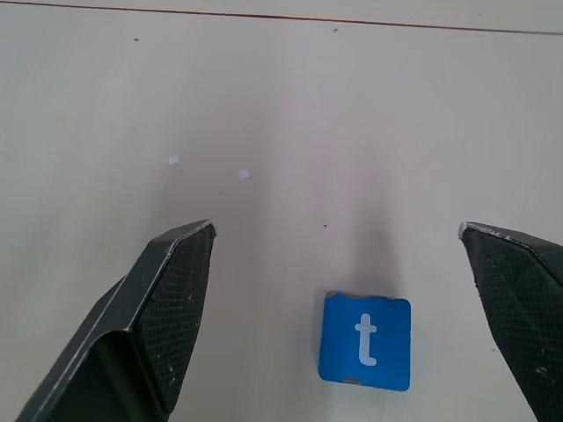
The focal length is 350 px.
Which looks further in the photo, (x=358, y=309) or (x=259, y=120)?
(x=259, y=120)

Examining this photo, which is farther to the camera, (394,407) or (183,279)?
(394,407)

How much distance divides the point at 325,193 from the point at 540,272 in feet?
0.284

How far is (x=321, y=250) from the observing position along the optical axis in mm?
135

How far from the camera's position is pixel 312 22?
0.187m

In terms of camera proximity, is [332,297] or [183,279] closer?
[183,279]

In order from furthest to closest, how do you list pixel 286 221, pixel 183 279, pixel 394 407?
pixel 286 221 > pixel 394 407 > pixel 183 279

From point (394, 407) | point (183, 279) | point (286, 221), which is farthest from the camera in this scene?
point (286, 221)

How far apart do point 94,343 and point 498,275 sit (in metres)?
0.086

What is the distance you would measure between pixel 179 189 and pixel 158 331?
91mm

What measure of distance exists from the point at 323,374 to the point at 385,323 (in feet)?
0.088

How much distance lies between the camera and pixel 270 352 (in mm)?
119

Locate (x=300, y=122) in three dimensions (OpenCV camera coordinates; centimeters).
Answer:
(1.1, -4.1, 16.1)

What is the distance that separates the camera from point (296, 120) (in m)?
0.162

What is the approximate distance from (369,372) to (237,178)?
90 millimetres

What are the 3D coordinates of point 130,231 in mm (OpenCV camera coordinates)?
(-60, 9, 140)

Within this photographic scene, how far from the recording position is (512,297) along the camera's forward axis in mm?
75

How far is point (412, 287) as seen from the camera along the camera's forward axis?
12.6 cm

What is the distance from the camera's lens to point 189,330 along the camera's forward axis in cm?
7.8

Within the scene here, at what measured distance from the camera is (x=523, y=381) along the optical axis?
0.072 meters

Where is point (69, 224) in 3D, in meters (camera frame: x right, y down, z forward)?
(-0.086, 0.006, 0.141)

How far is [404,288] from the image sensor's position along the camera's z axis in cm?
12.7

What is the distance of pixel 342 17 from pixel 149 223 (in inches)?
5.91
